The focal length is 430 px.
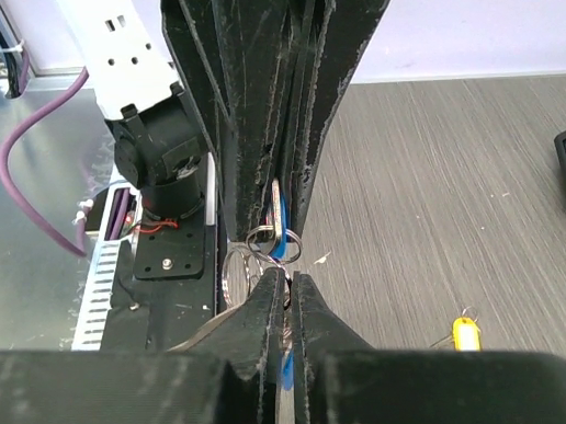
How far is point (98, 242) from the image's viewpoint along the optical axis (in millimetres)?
467

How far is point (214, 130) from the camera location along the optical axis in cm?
14.2

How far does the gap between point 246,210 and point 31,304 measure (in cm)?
38.4

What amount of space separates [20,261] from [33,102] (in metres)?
0.29

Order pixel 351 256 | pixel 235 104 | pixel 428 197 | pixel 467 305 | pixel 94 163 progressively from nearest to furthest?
1. pixel 235 104
2. pixel 467 305
3. pixel 351 256
4. pixel 428 197
5. pixel 94 163

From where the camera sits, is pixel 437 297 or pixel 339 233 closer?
pixel 437 297

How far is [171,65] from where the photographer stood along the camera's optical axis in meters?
0.38

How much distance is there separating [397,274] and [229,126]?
0.35 metres

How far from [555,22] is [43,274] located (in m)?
0.82

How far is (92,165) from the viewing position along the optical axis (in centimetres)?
54.7

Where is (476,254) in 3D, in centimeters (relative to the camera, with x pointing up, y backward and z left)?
(-4.6, -45.0, -20.7)

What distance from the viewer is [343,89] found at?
0.362ft

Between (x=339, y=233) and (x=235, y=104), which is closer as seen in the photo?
(x=235, y=104)

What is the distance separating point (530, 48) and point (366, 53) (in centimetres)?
28.2

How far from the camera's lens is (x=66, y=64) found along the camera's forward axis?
26.72 inches

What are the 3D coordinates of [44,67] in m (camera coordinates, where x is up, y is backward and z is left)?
(0.224, -0.679, 0.369)

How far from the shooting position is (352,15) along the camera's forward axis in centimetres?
9.7

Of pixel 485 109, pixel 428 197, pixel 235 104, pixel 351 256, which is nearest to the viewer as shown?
pixel 235 104

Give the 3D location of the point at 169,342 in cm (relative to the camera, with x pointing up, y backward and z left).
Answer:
(-11.9, -39.0, 10.3)

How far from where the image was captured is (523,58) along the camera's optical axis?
731 mm

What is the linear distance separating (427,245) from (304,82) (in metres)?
0.39

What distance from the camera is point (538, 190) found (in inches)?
20.08

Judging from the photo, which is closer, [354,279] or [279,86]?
[279,86]
